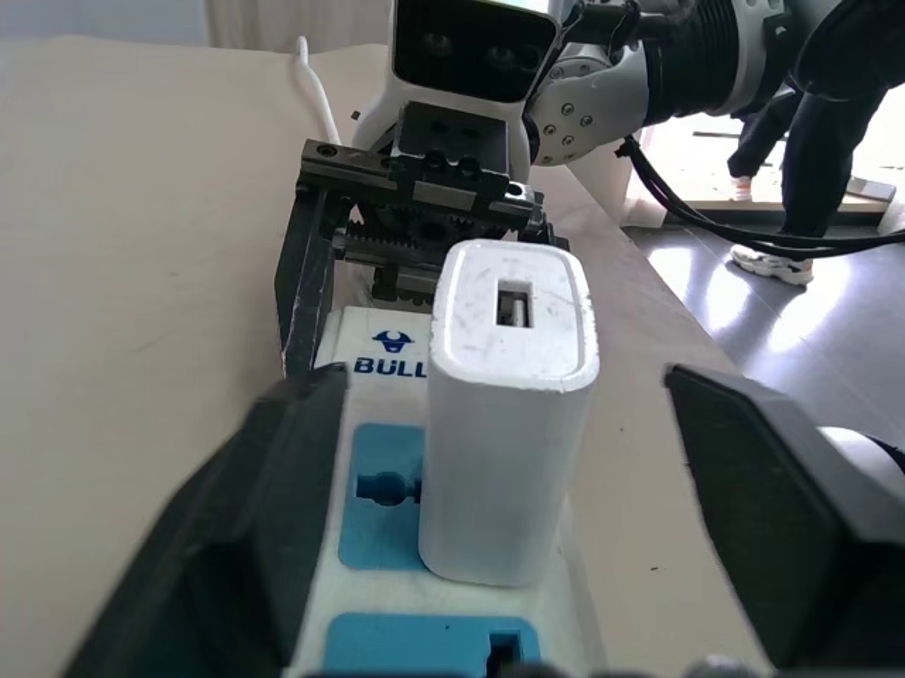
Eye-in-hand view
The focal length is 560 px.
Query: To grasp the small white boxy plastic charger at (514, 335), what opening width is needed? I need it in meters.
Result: Looks like 0.025 m.
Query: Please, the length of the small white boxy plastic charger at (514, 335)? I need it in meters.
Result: About 0.066 m, I think.
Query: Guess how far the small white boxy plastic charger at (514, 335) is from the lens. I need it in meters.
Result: It's 0.092 m away.
